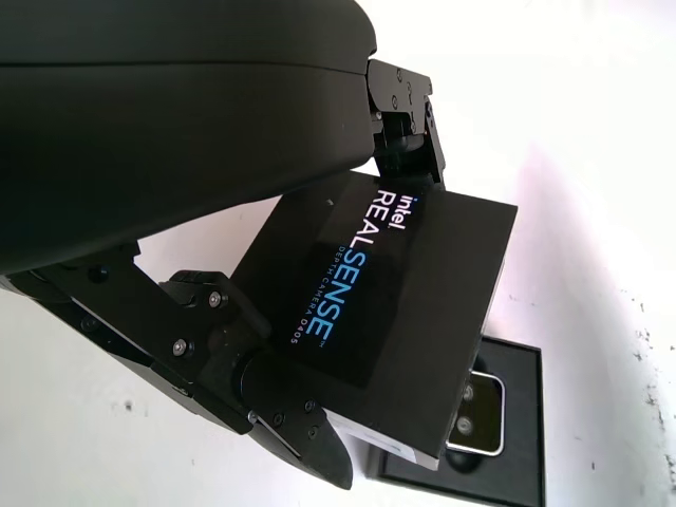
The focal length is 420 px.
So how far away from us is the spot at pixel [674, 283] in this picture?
Roughly 13 in from the viewpoint.
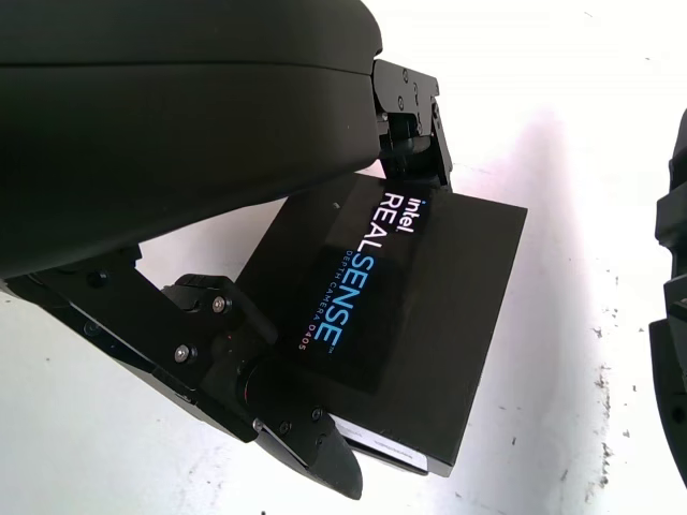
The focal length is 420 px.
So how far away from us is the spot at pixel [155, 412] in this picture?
Roughly 8 in from the viewpoint.
